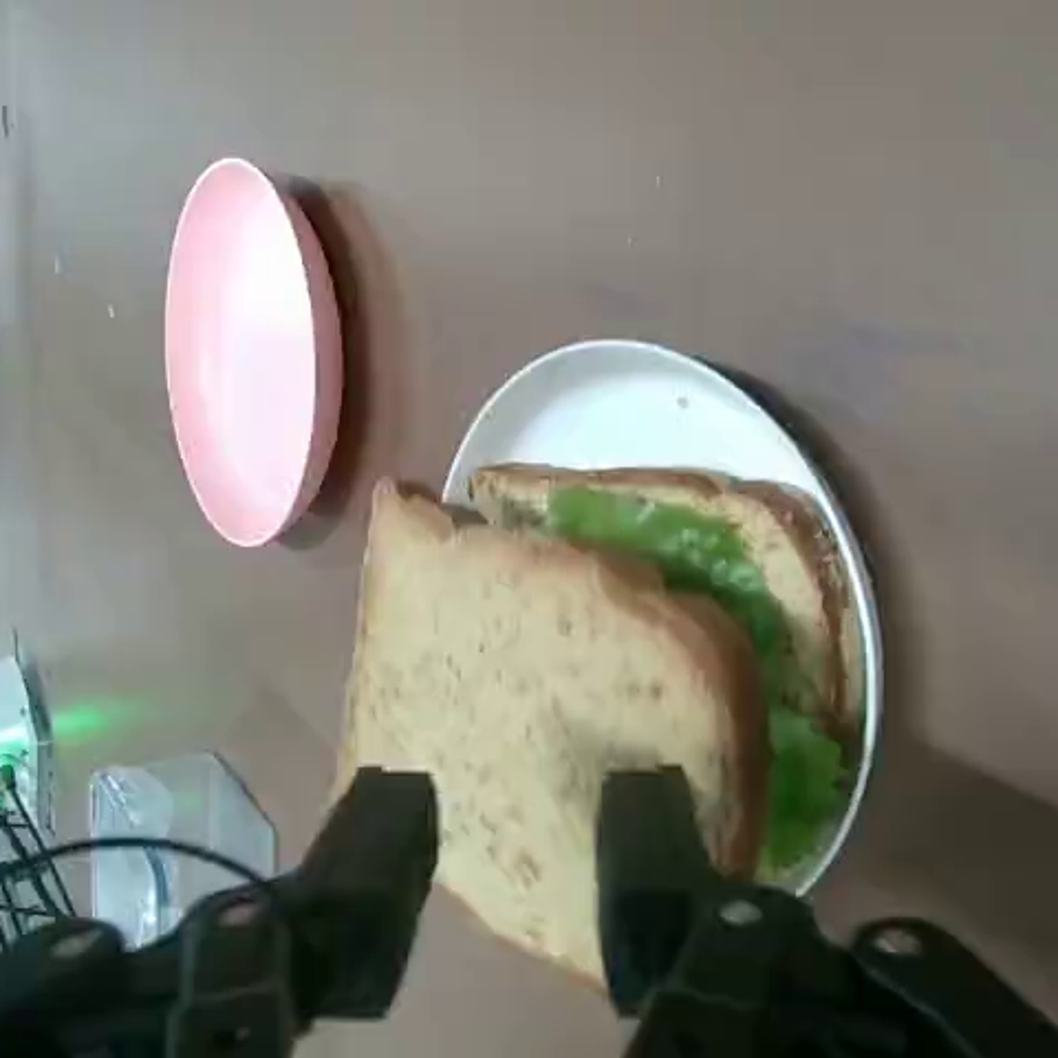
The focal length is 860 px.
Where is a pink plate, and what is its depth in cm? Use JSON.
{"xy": [250, 298], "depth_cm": 47.2}
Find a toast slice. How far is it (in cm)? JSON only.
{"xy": [525, 662], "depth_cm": 22.6}
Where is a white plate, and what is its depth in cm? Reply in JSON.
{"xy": [594, 406], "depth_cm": 28.0}
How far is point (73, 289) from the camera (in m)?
0.759
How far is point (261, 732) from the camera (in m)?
0.543
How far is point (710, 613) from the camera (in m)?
0.207
